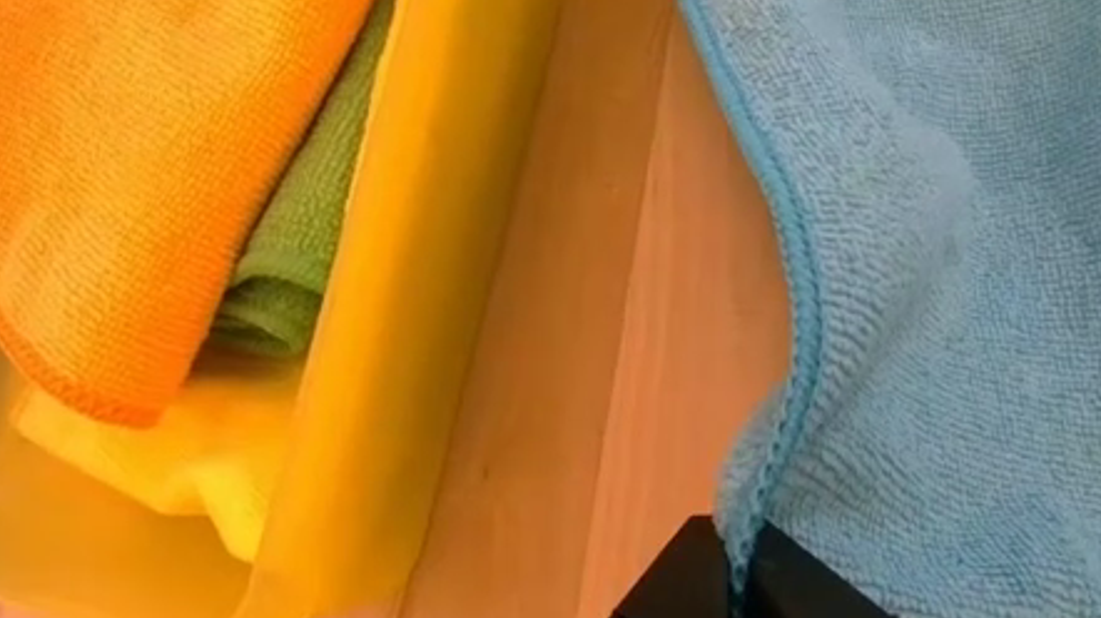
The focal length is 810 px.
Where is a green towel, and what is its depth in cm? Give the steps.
Pixel: (312, 257)
Endpoints: (255, 352), (363, 25)
Size in the image = √((363 - 255)² + (352 - 25)²) = 344 px
True size ≈ 8.1 cm
Depth = focal length · true size / size in the image = 810 · 8.1 / 344 = 19.1 cm
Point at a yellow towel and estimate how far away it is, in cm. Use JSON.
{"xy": [188, 442], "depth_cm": 19.6}
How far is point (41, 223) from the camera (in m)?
0.181
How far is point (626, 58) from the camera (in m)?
0.220
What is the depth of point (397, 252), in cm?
17.9
